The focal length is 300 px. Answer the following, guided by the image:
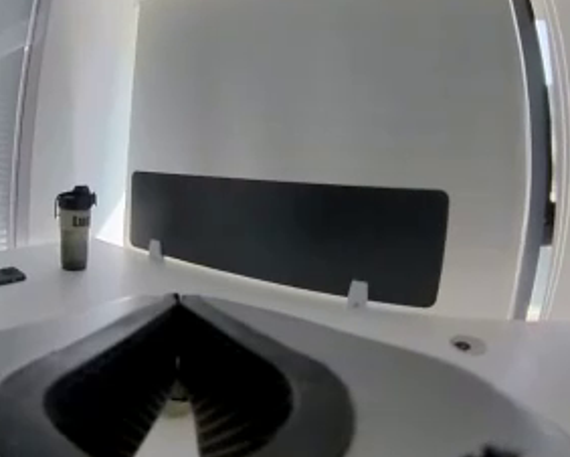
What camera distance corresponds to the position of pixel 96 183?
0.965 m

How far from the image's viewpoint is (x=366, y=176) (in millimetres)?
851

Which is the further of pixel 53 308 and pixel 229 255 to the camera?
pixel 229 255

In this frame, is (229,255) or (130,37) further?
(130,37)

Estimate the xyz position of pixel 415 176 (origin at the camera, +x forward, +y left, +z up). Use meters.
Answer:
(0.823, -0.348, 0.122)

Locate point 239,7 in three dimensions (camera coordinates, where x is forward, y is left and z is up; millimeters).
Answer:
(839, 110, 726)

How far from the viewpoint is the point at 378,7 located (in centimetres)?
75.7

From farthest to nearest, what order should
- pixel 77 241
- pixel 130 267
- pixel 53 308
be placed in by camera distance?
pixel 130 267 > pixel 77 241 > pixel 53 308

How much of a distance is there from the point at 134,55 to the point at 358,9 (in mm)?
853

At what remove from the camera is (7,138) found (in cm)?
62.1

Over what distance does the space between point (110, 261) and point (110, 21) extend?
921 millimetres

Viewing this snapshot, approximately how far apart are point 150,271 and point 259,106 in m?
0.578

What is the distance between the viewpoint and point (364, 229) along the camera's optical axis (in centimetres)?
66.9

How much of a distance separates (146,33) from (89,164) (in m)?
0.576

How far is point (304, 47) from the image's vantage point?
2.698 ft

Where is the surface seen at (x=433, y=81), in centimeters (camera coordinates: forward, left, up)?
(76.9, -42.0, 36.2)

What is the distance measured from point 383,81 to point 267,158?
39.3 cm

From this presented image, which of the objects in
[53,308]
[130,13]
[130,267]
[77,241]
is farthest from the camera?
[130,13]

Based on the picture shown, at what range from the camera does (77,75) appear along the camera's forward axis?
30.74 inches

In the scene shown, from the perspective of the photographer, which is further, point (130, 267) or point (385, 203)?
point (130, 267)

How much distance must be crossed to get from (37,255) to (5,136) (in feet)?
1.242

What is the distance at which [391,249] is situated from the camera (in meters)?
0.662

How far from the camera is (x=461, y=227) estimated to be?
81.5 centimetres
